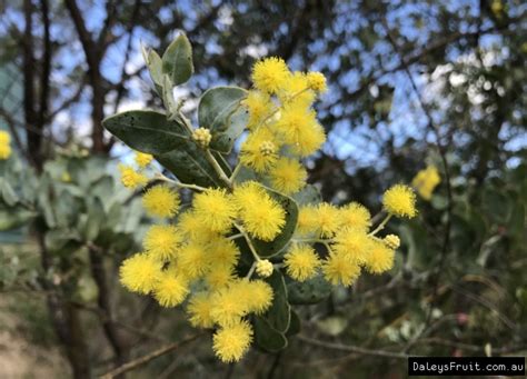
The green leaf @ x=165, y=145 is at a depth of 20.8 cm.
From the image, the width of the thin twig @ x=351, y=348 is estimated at 0.2 cm.
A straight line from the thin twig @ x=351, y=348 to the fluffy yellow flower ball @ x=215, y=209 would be 12.5 cm long.
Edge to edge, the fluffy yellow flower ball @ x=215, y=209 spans 1.0 cm.
